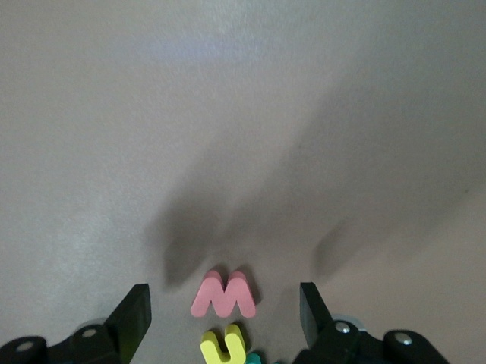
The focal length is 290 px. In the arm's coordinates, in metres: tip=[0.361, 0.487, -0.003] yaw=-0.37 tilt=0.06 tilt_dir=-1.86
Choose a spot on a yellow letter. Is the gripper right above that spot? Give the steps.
Yellow letter: at (237, 348)
Spot straight below the gripper: (225, 290)
Offset right in the image ≈ 0.007 m
Offset up in the image ≈ -0.035 m
Image right, in the arm's axes = (cos(yaw), sin(yaw)) = (cos(-0.37), sin(-0.37)) = (0.932, -0.362)
Image up, in the arm's axes = (-sin(yaw), cos(yaw)) = (0.362, 0.932)
Move = offset right × image right + offset up × image up = 0.007 × (0.932, -0.362) + (-0.035) × (0.362, 0.932) = (-0.006, -0.035) m
Target = tip + move = (0.361, 0.487) + (-0.006, -0.035) = (0.355, 0.452) m
Length of the move = √((-0.006)² + (-0.035)²) = 0.036 m
Lined up (within 0.02 m)? 0.036 ≥ 0.02, so no
